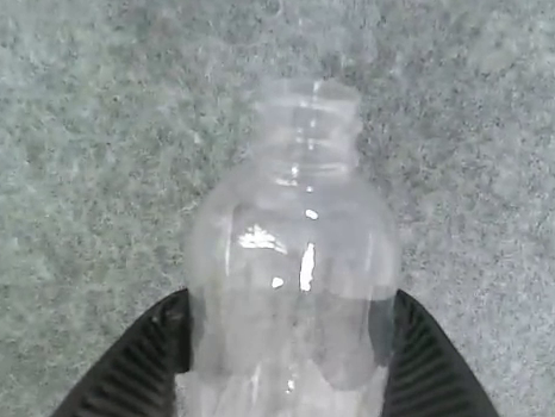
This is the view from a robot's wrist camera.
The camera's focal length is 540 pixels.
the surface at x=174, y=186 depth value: 20 cm
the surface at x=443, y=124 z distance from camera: 22 cm
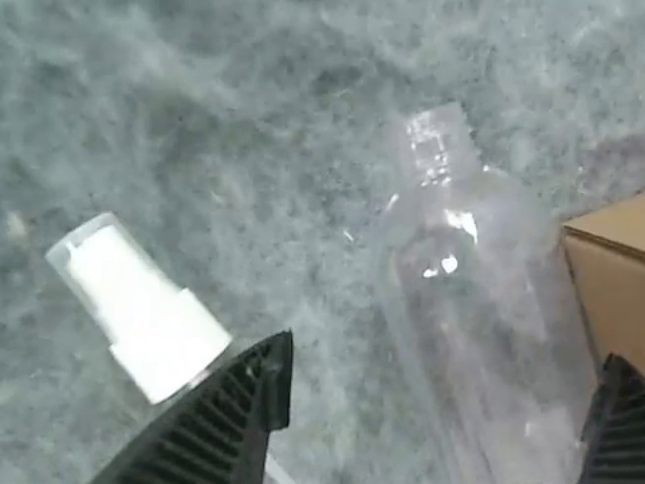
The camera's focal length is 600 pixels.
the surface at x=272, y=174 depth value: 15 cm
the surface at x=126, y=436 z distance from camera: 16 cm
